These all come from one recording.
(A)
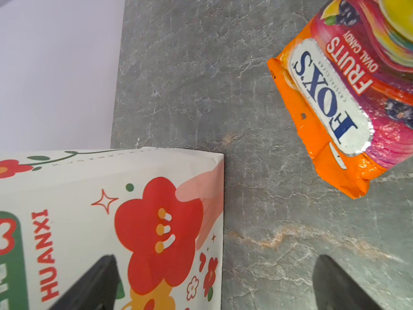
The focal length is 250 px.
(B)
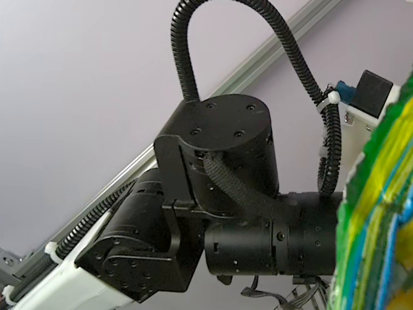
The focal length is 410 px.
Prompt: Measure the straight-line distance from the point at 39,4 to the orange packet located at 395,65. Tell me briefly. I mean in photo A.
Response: That's roughly 26.1 in.

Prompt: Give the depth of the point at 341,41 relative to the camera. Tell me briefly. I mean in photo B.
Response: The camera is 26.0 in from the point at 341,41.

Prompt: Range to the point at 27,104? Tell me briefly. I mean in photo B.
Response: About 27.4 in.

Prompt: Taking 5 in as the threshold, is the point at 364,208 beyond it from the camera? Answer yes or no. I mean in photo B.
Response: No.

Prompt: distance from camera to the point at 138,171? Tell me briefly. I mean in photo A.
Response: The camera is 9.0 in from the point at 138,171.

